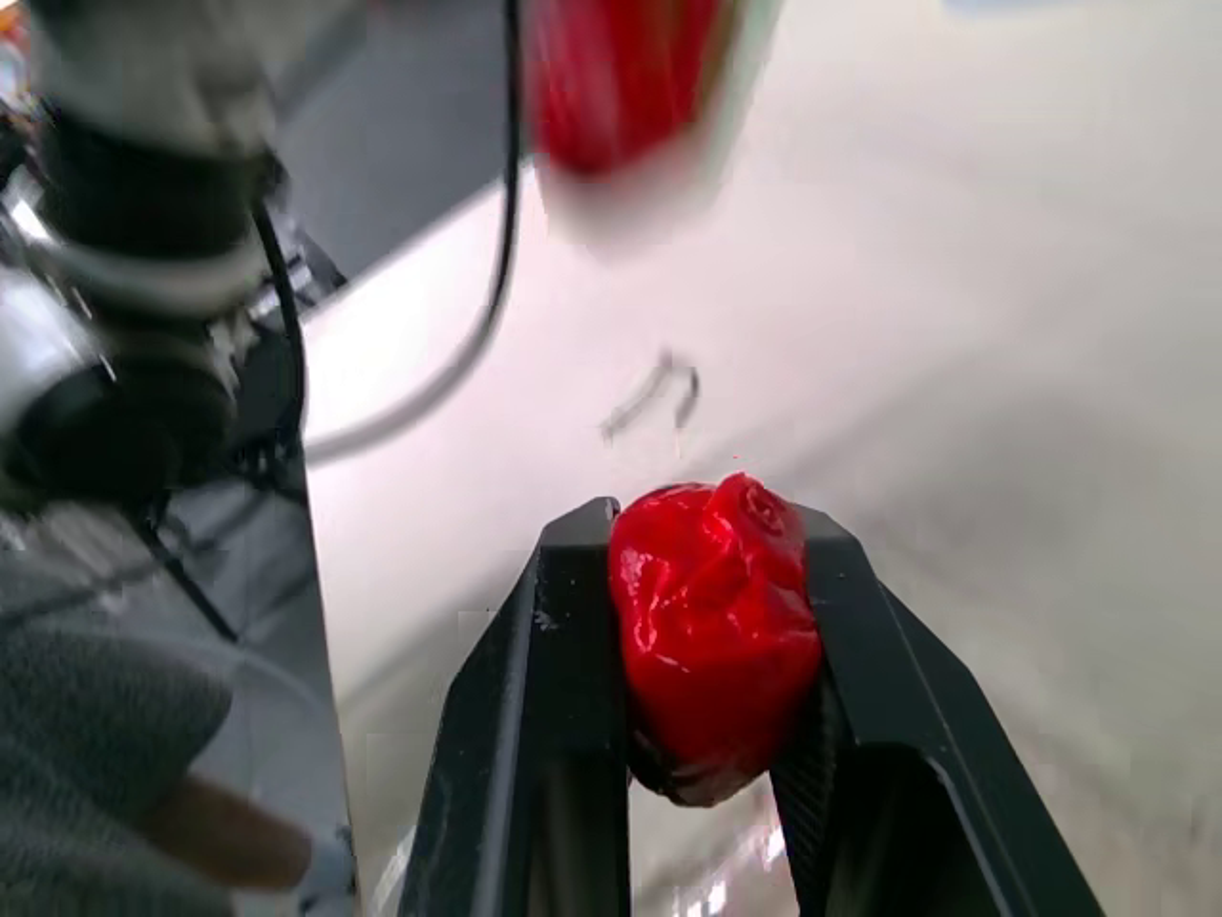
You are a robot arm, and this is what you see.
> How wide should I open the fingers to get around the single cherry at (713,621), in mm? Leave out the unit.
17
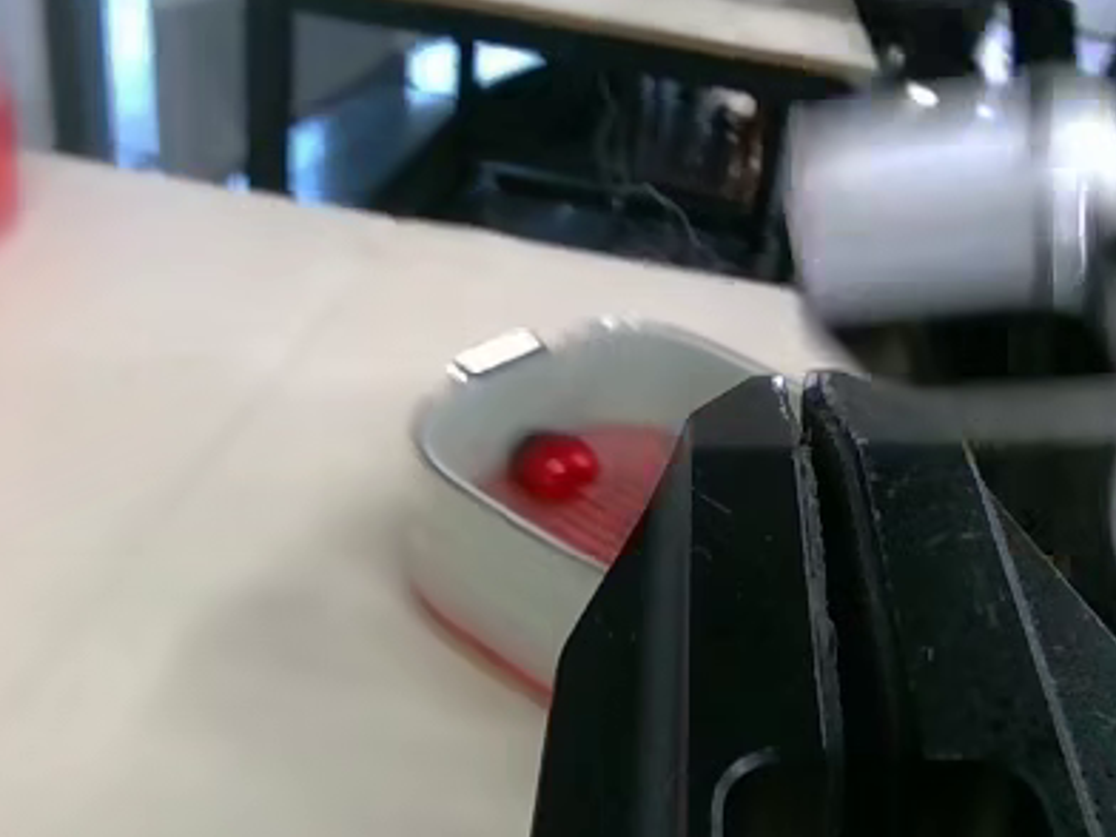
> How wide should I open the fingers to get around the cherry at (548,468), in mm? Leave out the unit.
34
